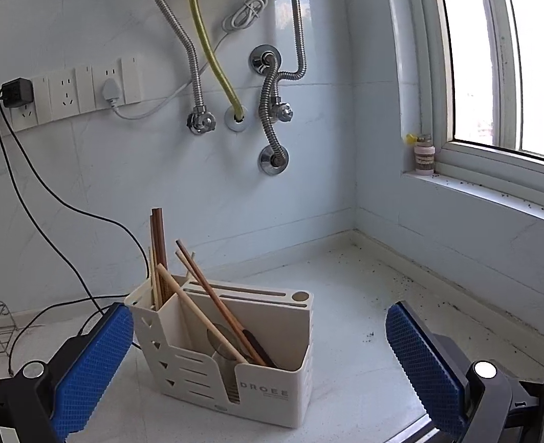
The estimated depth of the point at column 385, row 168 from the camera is 65 centimetres.
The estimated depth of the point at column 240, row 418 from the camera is 35 centimetres.
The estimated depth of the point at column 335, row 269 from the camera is 69 centimetres.
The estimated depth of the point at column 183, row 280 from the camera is 38 centimetres.
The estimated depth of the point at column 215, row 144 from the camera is 59 centimetres.
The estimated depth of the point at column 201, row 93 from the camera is 52 centimetres.
